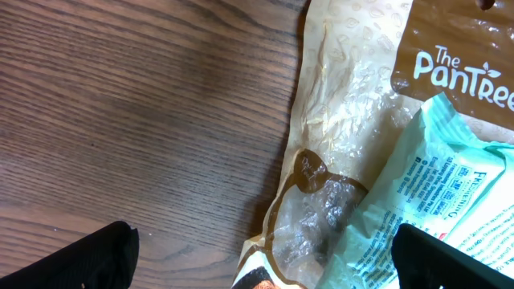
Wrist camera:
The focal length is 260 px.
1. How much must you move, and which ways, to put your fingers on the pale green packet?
Right 6.7cm, up 2.4cm, forward 0.8cm
